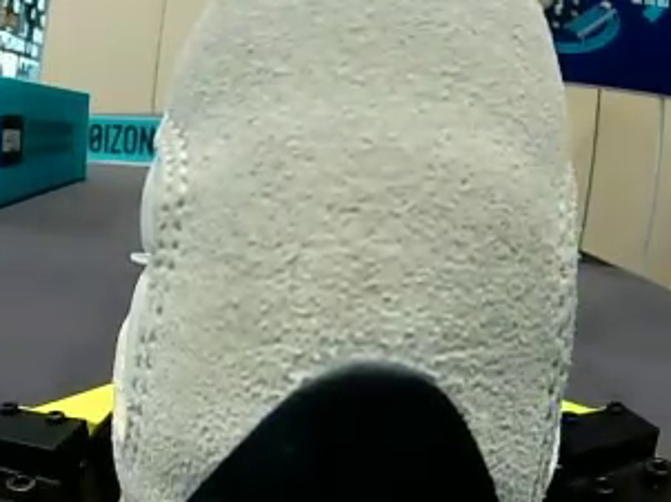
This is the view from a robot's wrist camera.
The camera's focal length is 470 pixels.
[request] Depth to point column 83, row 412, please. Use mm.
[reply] ~81 millimeters.
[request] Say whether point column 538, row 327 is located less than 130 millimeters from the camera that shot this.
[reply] Yes.
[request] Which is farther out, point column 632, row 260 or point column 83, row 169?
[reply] Point column 632, row 260.
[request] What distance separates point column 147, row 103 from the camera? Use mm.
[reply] ~2268 millimeters.
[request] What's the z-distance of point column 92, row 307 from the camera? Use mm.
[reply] ~223 millimeters.
